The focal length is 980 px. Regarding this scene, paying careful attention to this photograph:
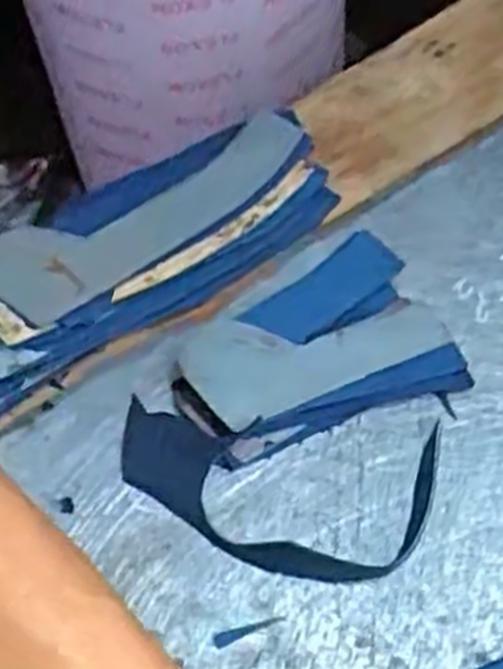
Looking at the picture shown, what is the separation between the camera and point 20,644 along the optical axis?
29.9cm

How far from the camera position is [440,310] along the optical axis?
0.549 metres

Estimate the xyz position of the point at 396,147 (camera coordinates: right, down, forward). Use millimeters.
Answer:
(89, -113, 625)

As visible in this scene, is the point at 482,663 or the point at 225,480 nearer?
the point at 482,663

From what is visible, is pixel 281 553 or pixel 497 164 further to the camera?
pixel 497 164

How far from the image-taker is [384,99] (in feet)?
2.096

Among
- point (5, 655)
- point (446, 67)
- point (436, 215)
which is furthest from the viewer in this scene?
point (446, 67)

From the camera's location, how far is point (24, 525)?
0.311 metres

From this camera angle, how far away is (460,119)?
2.084ft

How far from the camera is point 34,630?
0.300 meters

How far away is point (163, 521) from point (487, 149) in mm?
299

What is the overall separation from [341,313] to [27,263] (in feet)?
0.553

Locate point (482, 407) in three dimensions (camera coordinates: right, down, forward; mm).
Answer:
(123, 39, 518)

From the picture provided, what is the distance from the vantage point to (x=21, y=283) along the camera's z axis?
511mm

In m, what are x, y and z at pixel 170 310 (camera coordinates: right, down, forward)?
(-0.044, -0.012, 0.544)

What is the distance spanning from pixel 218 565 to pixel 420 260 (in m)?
0.214

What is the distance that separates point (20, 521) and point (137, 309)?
236 mm

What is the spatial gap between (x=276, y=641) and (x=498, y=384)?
185mm

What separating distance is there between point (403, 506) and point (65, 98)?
2.074ft

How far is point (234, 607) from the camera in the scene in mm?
462

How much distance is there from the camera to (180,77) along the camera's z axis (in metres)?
0.920

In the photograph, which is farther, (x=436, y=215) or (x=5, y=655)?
(x=436, y=215)

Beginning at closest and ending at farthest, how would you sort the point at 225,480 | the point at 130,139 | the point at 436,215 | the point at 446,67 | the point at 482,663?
the point at 482,663, the point at 225,480, the point at 436,215, the point at 446,67, the point at 130,139
